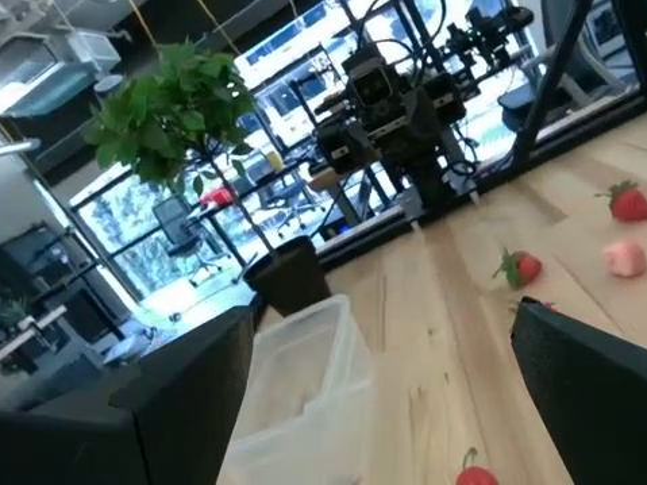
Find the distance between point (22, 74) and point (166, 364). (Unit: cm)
477.5 centimeters
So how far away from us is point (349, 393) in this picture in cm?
34.7 centimeters
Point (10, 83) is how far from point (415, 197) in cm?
426.2 centimeters
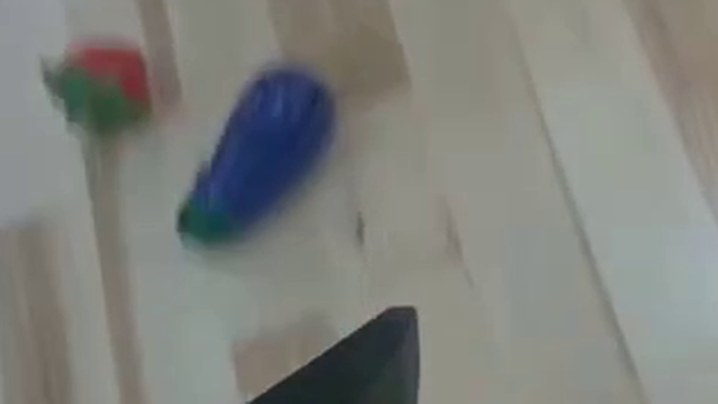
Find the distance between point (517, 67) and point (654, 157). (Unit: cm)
6.3 centimeters
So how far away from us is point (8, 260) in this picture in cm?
32.2 centimeters
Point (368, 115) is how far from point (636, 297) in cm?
12.3 centimeters
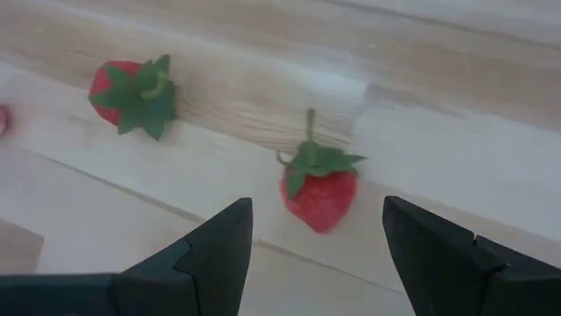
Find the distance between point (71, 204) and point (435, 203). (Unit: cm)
19.3 centimeters
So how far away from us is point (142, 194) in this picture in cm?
16.9 centimeters
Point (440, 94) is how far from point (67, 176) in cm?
20.4 centimeters
